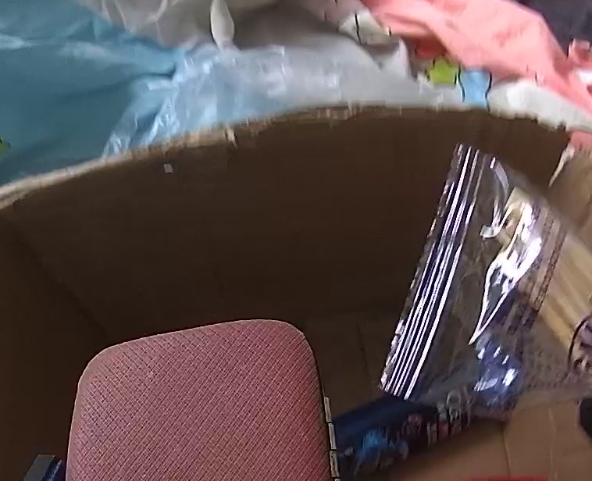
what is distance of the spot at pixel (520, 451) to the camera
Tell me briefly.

Roughly 0.240m from the viewpoint.

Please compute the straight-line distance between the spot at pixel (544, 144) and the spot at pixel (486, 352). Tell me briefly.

0.124m or so.

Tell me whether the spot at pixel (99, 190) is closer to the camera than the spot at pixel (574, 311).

no

